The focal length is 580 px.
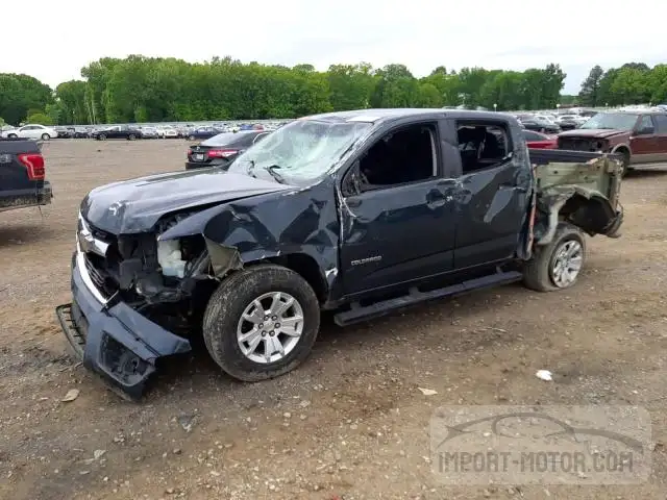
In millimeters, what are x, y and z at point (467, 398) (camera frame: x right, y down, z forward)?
(898, 996, 3883)

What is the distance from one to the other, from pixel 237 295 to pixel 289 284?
379 mm

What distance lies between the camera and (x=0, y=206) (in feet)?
25.5

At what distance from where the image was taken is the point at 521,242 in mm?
5539

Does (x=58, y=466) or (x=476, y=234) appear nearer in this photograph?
(x=58, y=466)

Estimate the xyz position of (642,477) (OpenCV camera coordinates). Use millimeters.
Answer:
(1655, 1220, 3102)

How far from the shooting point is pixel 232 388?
4.00 metres

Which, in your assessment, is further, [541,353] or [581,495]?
[541,353]

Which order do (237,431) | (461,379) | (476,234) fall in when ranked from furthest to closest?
(476,234)
(461,379)
(237,431)

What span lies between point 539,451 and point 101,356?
8.89ft

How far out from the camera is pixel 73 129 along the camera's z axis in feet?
233

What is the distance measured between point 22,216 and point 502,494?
405 inches

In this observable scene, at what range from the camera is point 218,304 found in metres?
3.78

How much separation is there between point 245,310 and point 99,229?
1.18 meters

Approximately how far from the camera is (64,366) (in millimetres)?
4328

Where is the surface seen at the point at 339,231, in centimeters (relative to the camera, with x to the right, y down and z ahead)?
(4, -13, 421)

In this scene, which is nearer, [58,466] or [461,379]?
[58,466]

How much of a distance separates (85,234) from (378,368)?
236 centimetres

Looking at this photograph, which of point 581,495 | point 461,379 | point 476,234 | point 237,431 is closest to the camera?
point 581,495

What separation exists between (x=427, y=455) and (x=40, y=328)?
3.58 metres

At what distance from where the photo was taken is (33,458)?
326 centimetres

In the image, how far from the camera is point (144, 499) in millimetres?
2932

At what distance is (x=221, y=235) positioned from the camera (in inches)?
147
